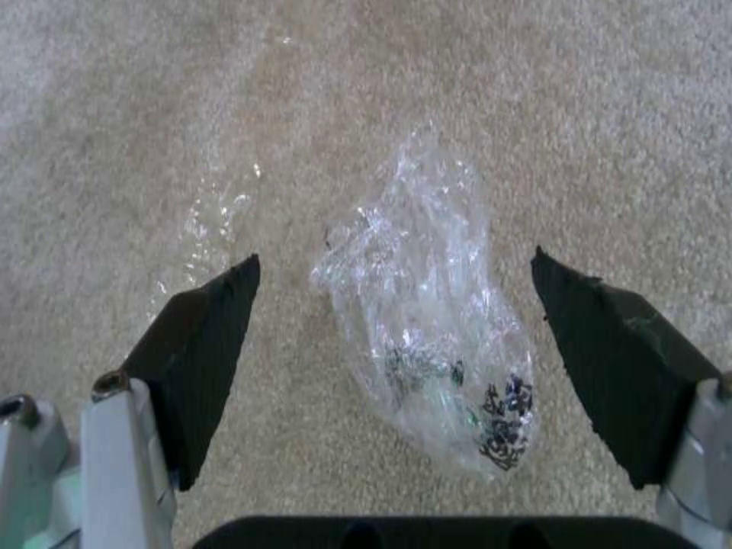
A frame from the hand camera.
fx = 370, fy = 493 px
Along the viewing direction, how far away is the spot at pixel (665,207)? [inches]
7.7 in
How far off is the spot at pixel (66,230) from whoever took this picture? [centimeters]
25.7 cm
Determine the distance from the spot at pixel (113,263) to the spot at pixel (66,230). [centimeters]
4.9 cm
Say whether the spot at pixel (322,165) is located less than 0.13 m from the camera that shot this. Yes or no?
no
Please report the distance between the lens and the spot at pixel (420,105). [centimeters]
24.1 cm
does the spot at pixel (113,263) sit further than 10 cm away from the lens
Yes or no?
yes
